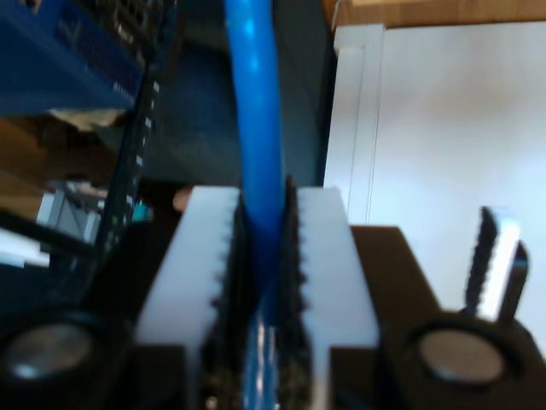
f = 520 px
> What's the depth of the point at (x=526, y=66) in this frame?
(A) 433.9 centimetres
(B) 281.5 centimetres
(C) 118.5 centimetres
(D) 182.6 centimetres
(D)
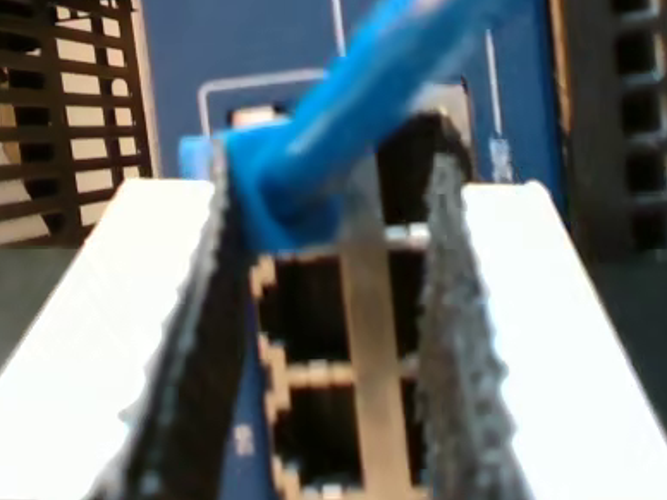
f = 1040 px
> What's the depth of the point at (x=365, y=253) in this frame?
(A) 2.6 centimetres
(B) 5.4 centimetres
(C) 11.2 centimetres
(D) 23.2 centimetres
(C)
